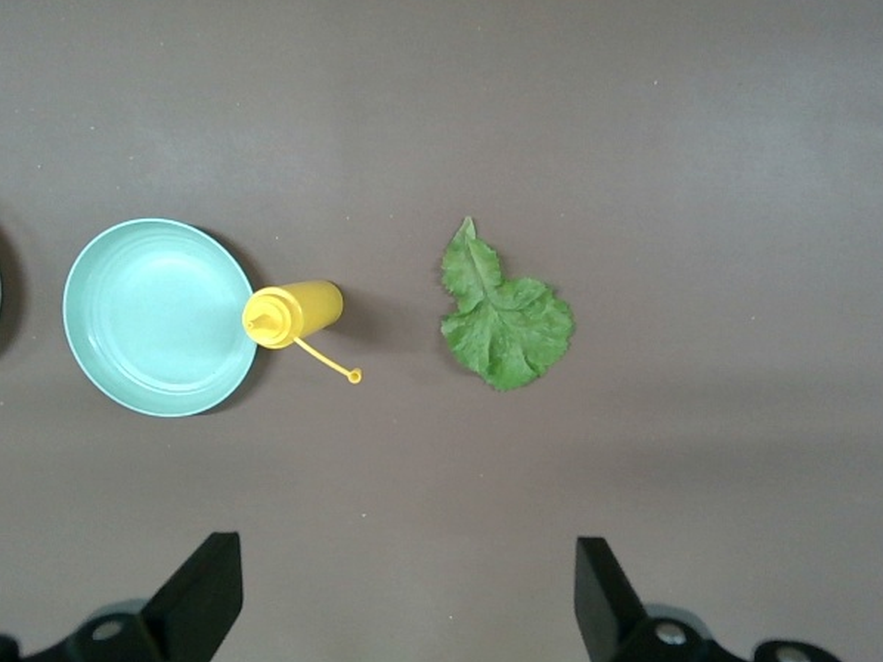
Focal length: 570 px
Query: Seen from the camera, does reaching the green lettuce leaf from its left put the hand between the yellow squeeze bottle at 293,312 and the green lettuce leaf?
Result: Yes.
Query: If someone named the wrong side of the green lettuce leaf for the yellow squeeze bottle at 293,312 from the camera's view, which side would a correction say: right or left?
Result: Left.
